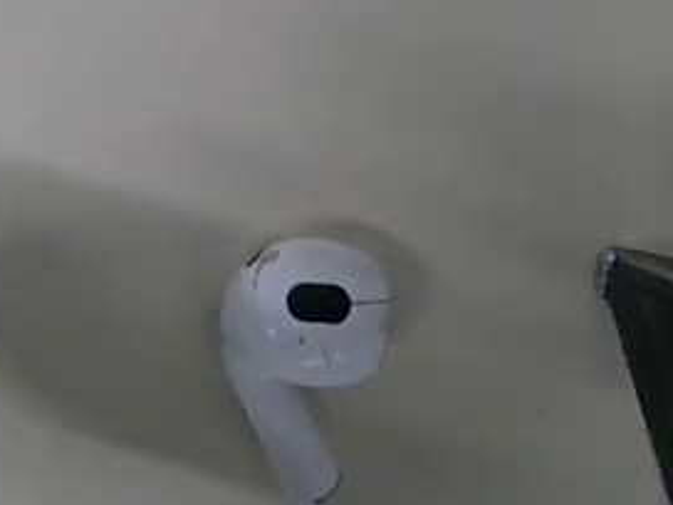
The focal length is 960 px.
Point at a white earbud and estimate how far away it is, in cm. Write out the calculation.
Pixel: (308, 300)
Opposite edges: (262, 445), (333, 242)
Size in pixels = sqrt((333 - 262)^2 + (445 - 242)^2) = 215 px
Real size ≈ 2.6 cm
Distance = focal length * real size / size in pixels = 960 * 2.6 / 215 = 11.6 cm
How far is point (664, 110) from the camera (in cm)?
10.0
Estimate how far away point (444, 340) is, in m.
0.107
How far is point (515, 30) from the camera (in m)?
0.098
